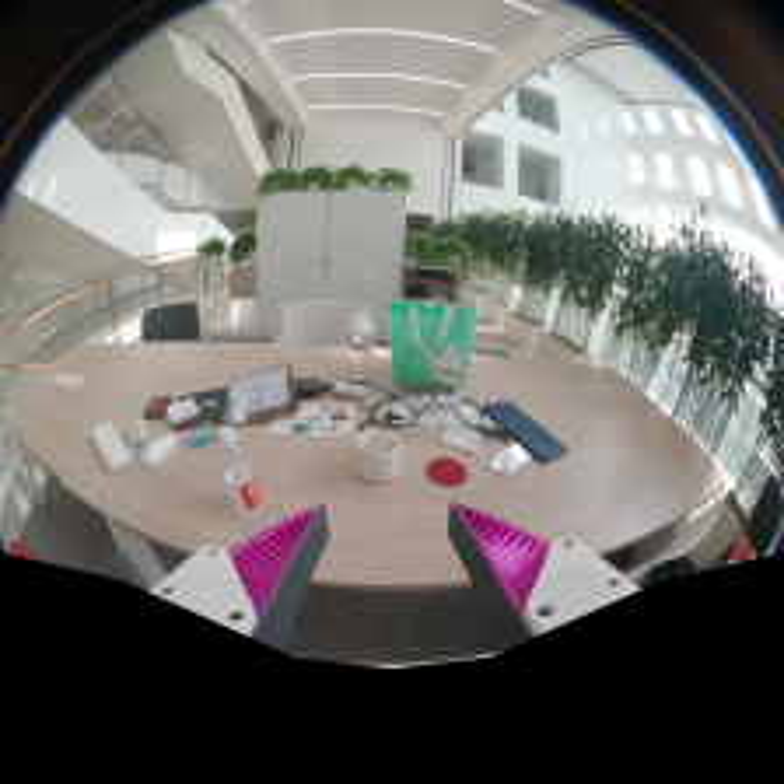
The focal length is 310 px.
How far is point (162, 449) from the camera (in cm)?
54.6
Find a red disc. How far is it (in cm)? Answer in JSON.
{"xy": [446, 470], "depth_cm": 63.6}
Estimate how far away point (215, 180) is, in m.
3.90
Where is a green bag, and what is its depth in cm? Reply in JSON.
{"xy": [432, 341], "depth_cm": 90.3}
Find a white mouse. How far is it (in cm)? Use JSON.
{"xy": [159, 446], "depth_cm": 54.0}
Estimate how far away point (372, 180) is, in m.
2.60
